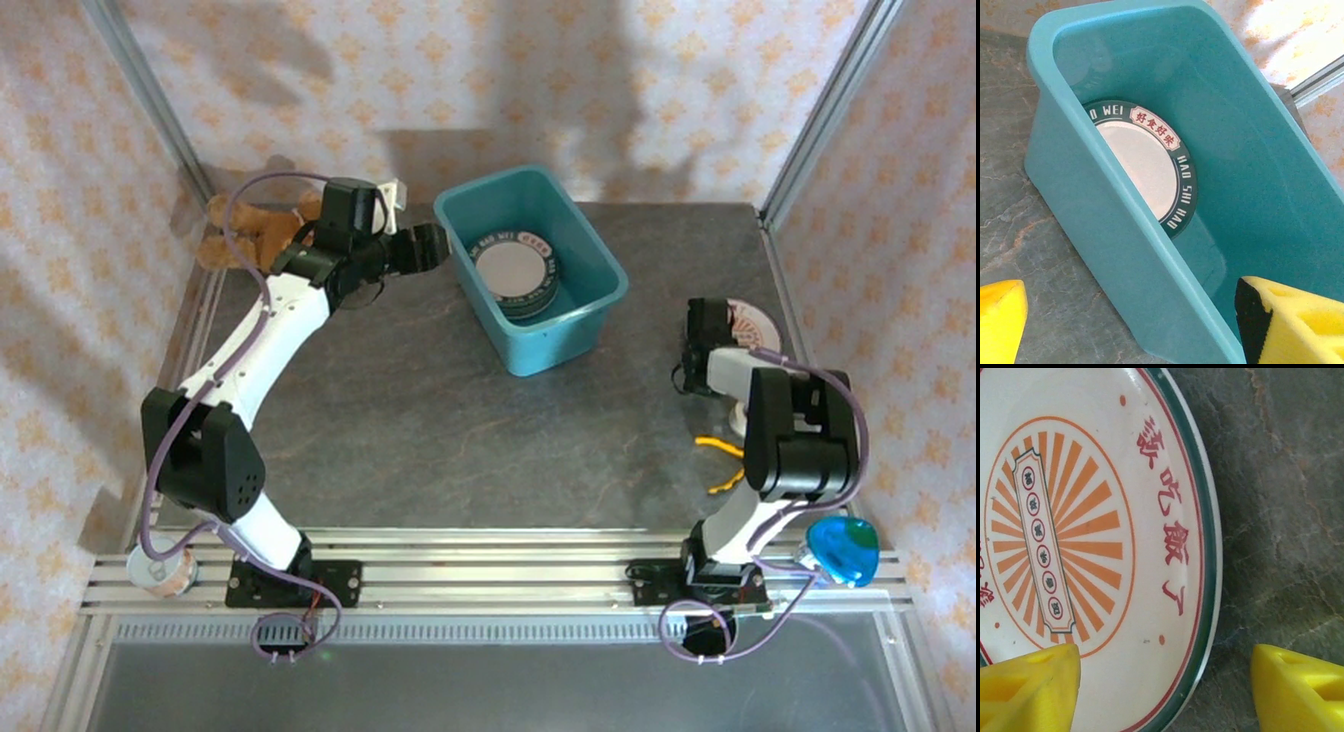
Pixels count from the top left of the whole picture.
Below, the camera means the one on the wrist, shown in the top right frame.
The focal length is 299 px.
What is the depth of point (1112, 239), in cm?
24.4
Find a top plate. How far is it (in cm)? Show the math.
Position in the image: (1142, 162)
Endpoints: (1116, 100), (1192, 214)
Span in pixels = √((1192 − 1116)² + (214 − 100)²) = 137 px
Real span ≈ 16.7 cm
Depth = focal length × real span ÷ span in pixels = 299 × 16.7 ÷ 137 = 36.4 cm
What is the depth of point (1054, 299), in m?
0.311
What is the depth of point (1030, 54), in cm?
18.2
